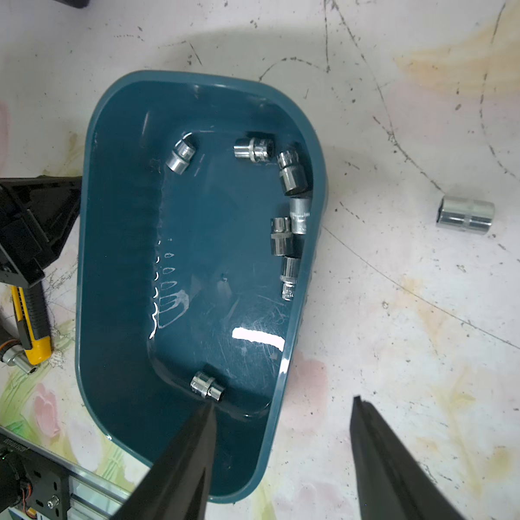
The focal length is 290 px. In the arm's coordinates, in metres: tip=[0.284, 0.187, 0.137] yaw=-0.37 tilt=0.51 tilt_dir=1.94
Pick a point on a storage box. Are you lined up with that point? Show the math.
Storage box: at (219, 271)
Spot straight below the gripper: (342, 313)
Error right in the image: about -0.102 m
Error up in the image: about 0.024 m
Image right, in the arm's axes = (cos(yaw), sin(yaw)) = (cos(-0.37), sin(-0.37)) = (0.932, -0.362)
Image up, in the arm's axes = (-sin(yaw), cos(yaw)) = (0.362, 0.932)
Move = error right * image right + error up * image up = -0.102 * (0.932, -0.362) + 0.024 * (0.362, 0.932) = (-0.086, 0.059) m
Goal = tip + move = (0.284, 0.187) + (-0.086, 0.059) = (0.198, 0.246) m
Length of the move = sqrt((-0.086)^2 + 0.059^2) = 0.104 m
Lined up (within 0.02 m)? 0.104 >= 0.02, so no
